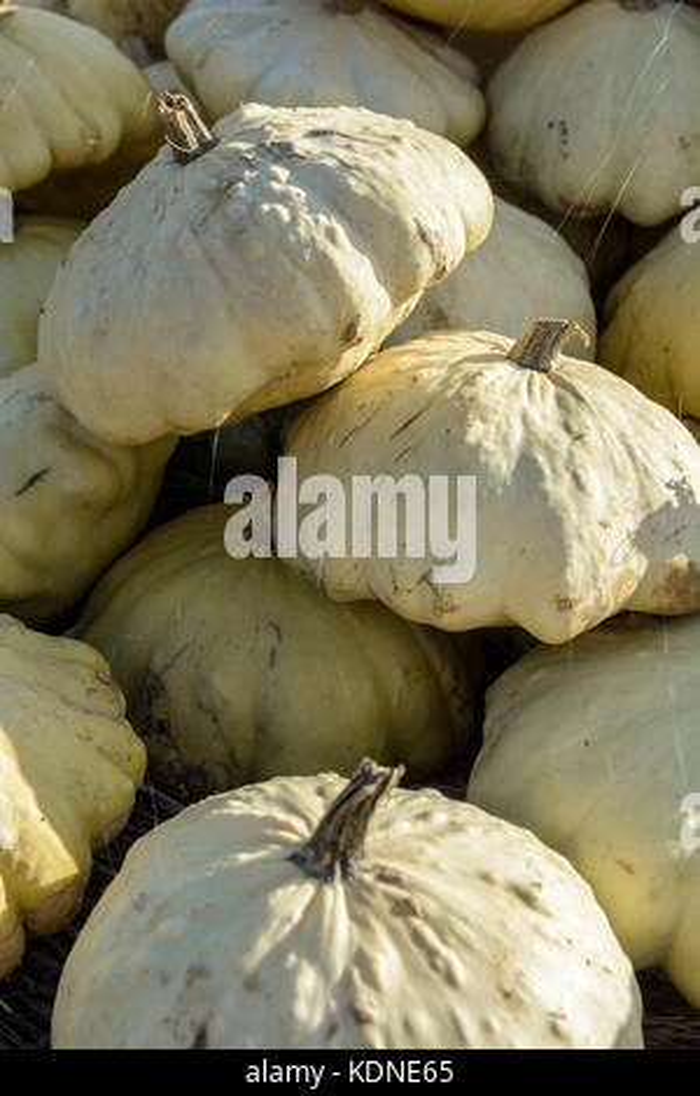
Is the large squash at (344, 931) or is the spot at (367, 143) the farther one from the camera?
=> the spot at (367, 143)
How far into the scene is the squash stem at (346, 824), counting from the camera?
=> 767 mm
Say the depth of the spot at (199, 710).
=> 1003 mm
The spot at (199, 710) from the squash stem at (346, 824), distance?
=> 246 mm
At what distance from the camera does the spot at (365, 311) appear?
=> 900 mm
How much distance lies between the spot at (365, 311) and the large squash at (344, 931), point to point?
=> 267 mm
